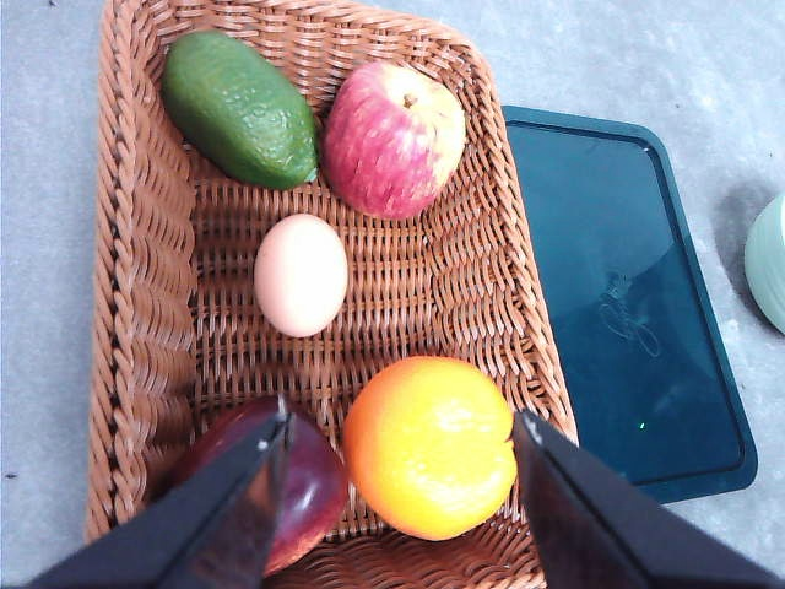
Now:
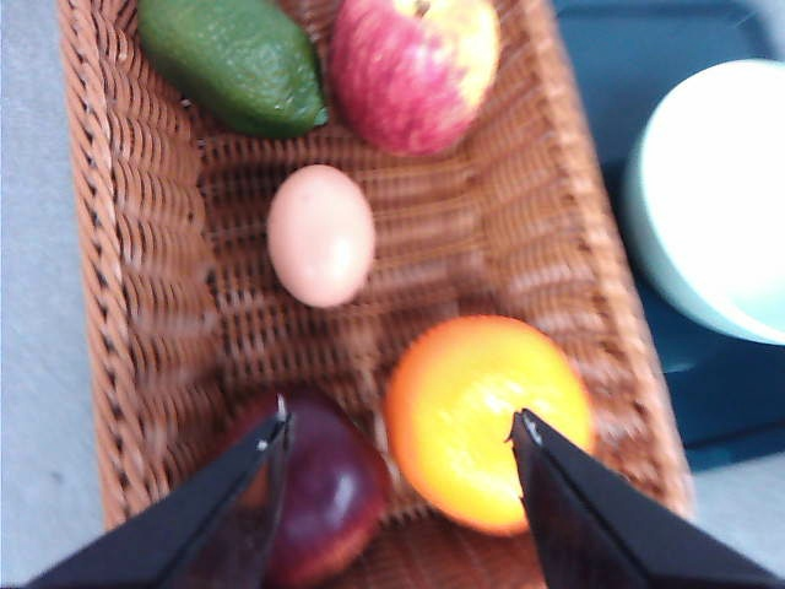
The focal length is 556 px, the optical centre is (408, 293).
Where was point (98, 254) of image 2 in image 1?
[113, 262]
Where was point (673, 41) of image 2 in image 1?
[592, 159]
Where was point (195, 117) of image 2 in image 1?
[194, 160]
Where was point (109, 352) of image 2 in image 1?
[114, 348]
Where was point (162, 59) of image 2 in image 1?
[182, 107]
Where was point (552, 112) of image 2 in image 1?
[504, 197]
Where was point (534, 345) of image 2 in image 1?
[481, 381]
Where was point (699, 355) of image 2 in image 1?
[605, 415]
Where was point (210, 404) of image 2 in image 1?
[182, 415]
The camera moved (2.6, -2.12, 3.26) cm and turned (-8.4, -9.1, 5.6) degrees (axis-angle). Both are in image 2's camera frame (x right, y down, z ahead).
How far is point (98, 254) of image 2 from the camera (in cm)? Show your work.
Match in image 1: (113, 262)
Lens distortion: small
Corrected for the turn = (113, 262) rotated by (8.4, 9.1, -5.6) degrees = (209, 207)
Shift in x = 209 - 98 = 111 px
Pixels from centre = 209 - 408 = -199 px
Depth = (focal length · move right - pixels from centre · move ahead) / shift = (556 · 2.6 - (-199) · 3.26) / 111 = (1445.6 - (-648.74)) / 111 = 2094.34 / 111 = 18.9 cm
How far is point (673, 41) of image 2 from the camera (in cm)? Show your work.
Match in image 1: (592, 159)
Lens distortion: small
Corrected for the turn = (592, 159) rotated by (8.4, 9.1, -5.6) degrees = (689, 31)
Shift in x = 689 - 673 = 16 px
Pixels from centre = 689 - 408 = 281 px
Depth = (focal length · move right - pixels from centre · move ahead) / shift = (556 · 2.6 - 281 · 3.26) / 16 = (1445.6 - 916.06) / 16 = 529.54 / 16 = 33.1 cm
